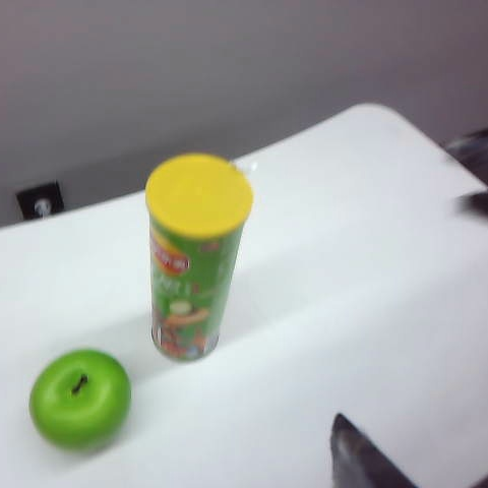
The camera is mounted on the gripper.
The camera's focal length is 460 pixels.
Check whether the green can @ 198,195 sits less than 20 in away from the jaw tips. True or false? True.
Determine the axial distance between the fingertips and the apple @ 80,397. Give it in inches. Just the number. 7.4
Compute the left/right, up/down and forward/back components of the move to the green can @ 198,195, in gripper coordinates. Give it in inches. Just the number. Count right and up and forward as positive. [0.4, -1.5, 8.3]
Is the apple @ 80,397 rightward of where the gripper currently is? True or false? False.
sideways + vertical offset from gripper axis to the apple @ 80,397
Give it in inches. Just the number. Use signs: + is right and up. [-3.1, -7.6]
